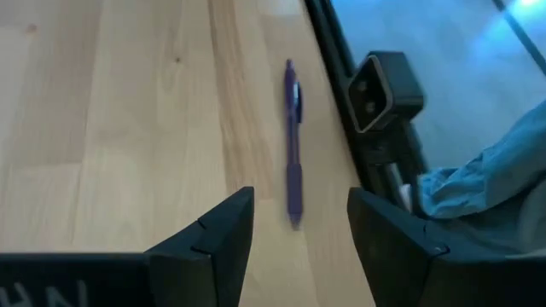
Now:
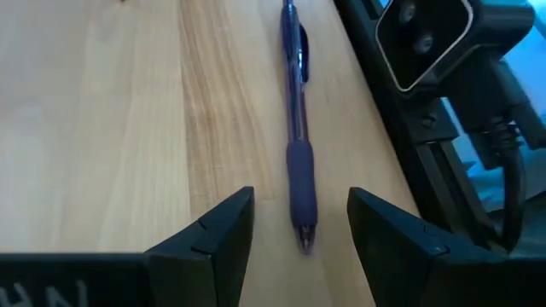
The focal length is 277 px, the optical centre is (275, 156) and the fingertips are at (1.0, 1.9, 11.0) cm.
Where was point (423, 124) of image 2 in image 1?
[373, 153]
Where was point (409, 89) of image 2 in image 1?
[363, 132]
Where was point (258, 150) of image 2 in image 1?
[268, 169]
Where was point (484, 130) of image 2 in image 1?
[401, 161]
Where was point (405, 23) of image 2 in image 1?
[361, 91]
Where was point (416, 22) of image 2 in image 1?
[366, 94]
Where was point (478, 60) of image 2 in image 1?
[397, 122]
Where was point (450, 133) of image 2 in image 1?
[389, 159]
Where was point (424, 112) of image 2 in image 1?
[373, 145]
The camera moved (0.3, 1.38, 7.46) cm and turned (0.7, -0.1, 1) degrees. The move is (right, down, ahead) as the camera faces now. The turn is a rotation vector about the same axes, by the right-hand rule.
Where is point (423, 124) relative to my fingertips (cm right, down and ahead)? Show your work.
Same point in image 1: (373, 153)
Lens distortion: small
Without the rotation = (373, 153) rotated by (-0.7, 0.1, -1) degrees = (373, 155)
Parallax in x = 373 - 423 = -50 px
Pixels from centre = 373 - 275 = 98 px
Depth = (focal length * move right - pixels from centre * move ahead) / parallax = (277 * 0.3 - 98 * 7.46) / (-50) = (83.1 - 731.08) / (-50) = -647.98 / (-50) = 13.0 cm
Right of the camera = (x - centre x) * depth / focal length = (423 - 275) * 13.0 / 277 = 6.9 cm
Down from the camera = (y - centre y) * depth / focal length = (124 - 156) * 13.0 / 277 = -1.5 cm
From the fingertips = (right, down, depth) - fingertips = (6.9, -1.5, 13.0) - (1.0, 1.9, 11.0) = (5.9, -3.4, 2.0) cm
Between the fingers? no
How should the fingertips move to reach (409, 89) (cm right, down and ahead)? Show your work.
Same point in image 1: (363, 132)
Lens distortion: small
Without the rotation = (363, 132) rotated by (-0.7, 0.1, -1) degrees = (363, 134)
Parallax in x = 363 - 409 = -46 px
Pixels from centre = 363 - 275 = 88 px
Depth = (focal length * move right - pixels from centre * move ahead) / parallax = (277 * 0.3 - 88 * 7.46) / (-46) = (83.1 - 656.48) / (-46) = -573.38 / (-46) = 12.5 cm
Right of the camera = (x - centre x) * depth / focal length = (409 - 275) * 12.5 / 277 = 6.0 cm
Down from the camera = (y - centre y) * depth / focal length = (89 - 156) * 12.5 / 277 = -3.0 cm
From the fingertips = (right, down, depth) - fingertips = (6.0, -3.0, 12.5) - (1.0, 1.9, 11.0) = (5.0, -4.9, 1.5) cm
Between the fingers? no
